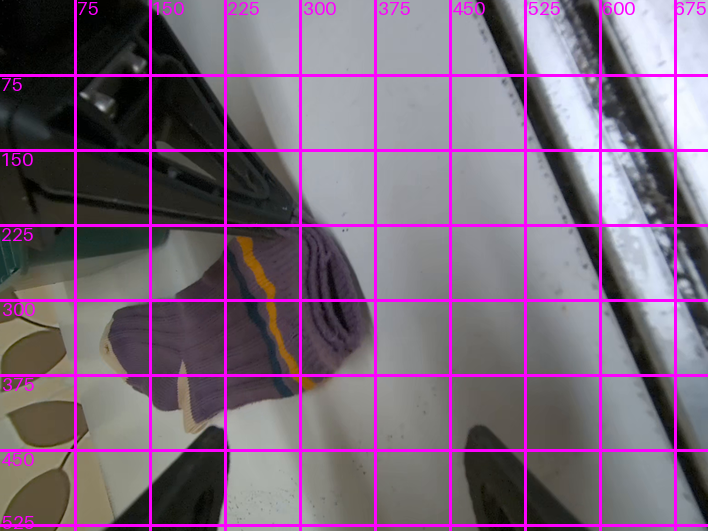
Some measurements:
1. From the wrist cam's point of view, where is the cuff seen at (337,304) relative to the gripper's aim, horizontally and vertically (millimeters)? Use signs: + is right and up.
(-3, 13)
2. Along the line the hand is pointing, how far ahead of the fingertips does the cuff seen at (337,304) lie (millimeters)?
55
